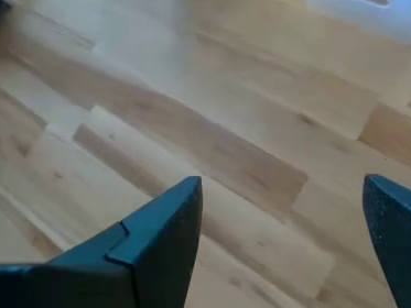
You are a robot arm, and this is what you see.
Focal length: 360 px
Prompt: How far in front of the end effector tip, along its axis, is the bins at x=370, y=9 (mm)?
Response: 198 millimetres.

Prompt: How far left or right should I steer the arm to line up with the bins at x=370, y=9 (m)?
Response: 0.082 metres to the right.

